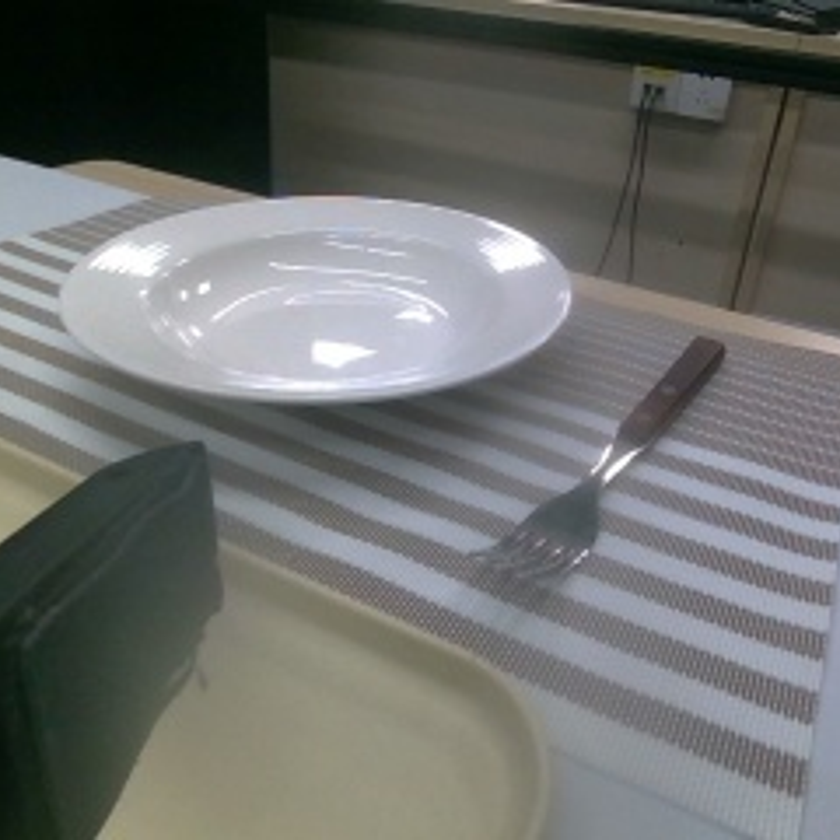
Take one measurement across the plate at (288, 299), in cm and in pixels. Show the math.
Physical span: about 20.2 cm
Edges: (61, 299), (568, 299)
Apparent span = 568 - 61 = 507 px
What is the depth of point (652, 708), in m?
0.20
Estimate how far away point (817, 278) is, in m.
1.43
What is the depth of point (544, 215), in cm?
153.1
